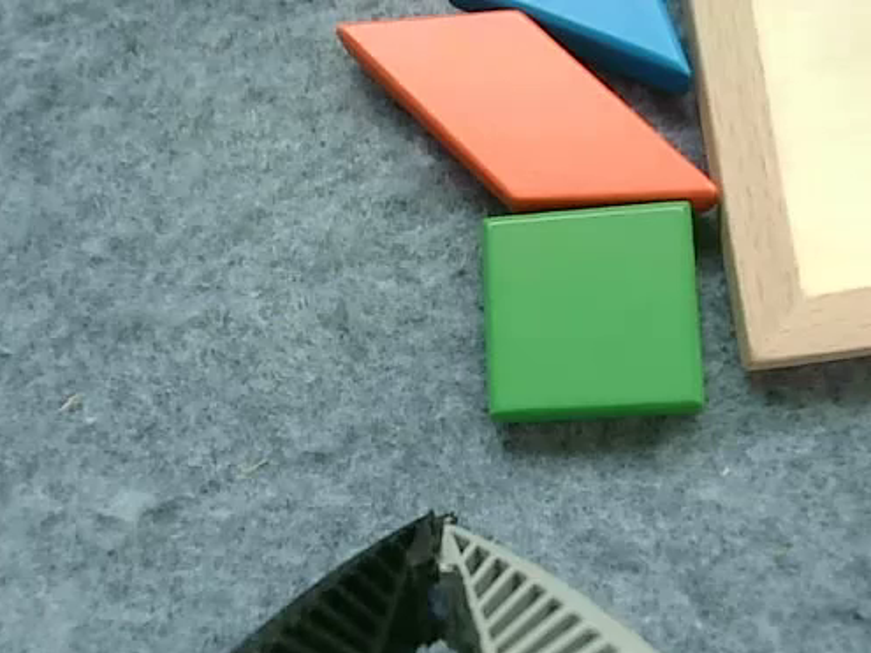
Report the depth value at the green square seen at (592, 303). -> About 13.0 cm from the camera.
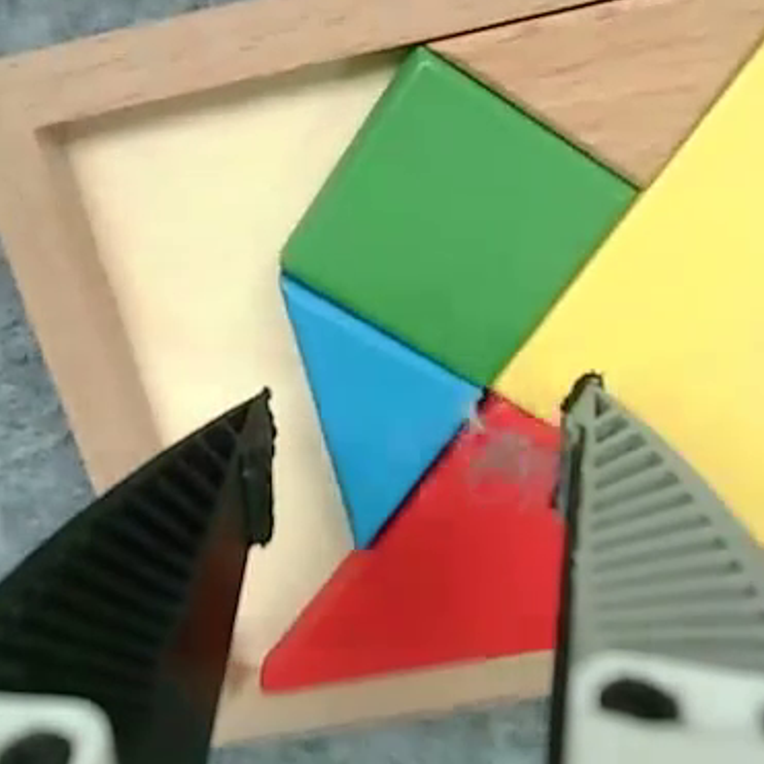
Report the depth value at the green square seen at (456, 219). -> About 12.4 cm from the camera.
